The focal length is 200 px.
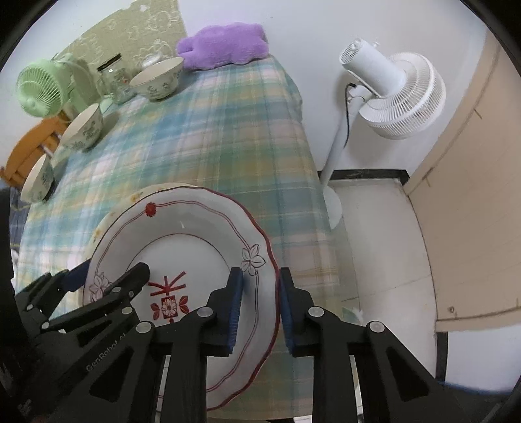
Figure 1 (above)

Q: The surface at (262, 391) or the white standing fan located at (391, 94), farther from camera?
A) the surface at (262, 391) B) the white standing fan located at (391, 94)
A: B) the white standing fan located at (391, 94)
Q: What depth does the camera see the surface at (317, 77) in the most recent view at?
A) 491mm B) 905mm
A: A) 491mm
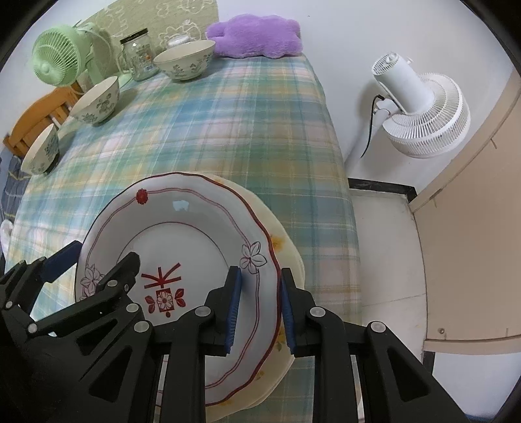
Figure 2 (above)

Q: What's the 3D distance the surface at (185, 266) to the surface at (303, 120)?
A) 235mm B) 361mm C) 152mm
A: A) 235mm
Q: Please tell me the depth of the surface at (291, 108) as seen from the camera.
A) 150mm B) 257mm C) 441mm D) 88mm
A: B) 257mm
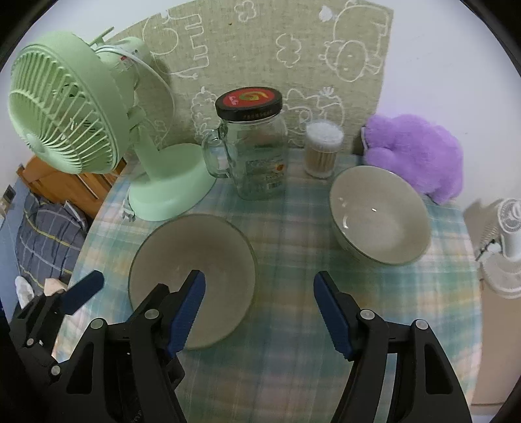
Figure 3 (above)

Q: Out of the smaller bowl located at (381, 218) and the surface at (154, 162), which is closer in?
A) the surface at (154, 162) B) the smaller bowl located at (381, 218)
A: B) the smaller bowl located at (381, 218)
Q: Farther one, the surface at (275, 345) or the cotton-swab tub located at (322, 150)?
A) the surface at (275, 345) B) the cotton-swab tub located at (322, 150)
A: B) the cotton-swab tub located at (322, 150)
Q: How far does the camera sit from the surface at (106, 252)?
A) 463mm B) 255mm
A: B) 255mm
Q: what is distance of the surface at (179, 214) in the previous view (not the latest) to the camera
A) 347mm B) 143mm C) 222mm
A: B) 143mm
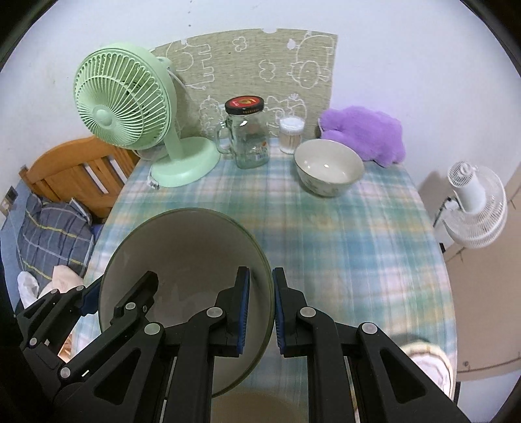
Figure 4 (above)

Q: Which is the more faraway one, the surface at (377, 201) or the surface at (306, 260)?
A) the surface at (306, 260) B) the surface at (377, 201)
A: B) the surface at (377, 201)
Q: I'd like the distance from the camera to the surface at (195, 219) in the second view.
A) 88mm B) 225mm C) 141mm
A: C) 141mm
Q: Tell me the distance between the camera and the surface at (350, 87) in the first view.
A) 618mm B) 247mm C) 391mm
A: C) 391mm
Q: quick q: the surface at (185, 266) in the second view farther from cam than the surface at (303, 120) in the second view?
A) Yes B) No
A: B) No
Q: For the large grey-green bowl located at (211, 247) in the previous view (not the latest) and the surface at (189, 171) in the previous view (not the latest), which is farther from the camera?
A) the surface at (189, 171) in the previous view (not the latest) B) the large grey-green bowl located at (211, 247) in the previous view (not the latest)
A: A) the surface at (189, 171) in the previous view (not the latest)
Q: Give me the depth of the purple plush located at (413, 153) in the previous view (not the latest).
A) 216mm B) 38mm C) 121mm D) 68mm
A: A) 216mm
